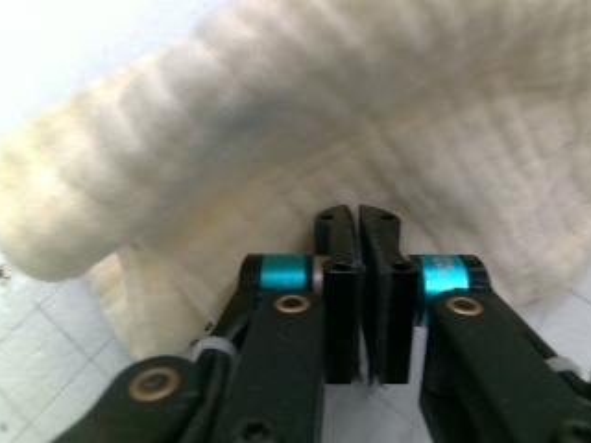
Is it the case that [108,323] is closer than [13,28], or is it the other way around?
[108,323]

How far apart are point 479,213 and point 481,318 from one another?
0.046 meters

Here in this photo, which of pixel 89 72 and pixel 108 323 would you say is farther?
pixel 89 72

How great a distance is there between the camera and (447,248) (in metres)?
0.109

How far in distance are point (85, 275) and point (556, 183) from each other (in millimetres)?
140

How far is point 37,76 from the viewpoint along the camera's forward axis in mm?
168

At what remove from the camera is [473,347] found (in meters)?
0.059

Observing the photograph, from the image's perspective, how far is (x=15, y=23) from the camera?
18.4cm

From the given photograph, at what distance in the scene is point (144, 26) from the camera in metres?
0.181

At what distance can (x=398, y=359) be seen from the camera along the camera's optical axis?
0.080 metres

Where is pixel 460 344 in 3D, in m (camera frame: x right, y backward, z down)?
(0.025, -0.060, 0.019)

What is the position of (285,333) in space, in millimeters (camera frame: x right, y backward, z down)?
(-2, -64, 18)

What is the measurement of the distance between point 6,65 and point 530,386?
0.211m

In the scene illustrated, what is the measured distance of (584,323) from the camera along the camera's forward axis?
0.372 feet

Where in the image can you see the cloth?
(366, 111)

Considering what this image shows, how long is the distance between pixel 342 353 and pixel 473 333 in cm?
2.8

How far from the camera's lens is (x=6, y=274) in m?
0.126

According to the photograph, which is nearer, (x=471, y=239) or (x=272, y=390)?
(x=272, y=390)
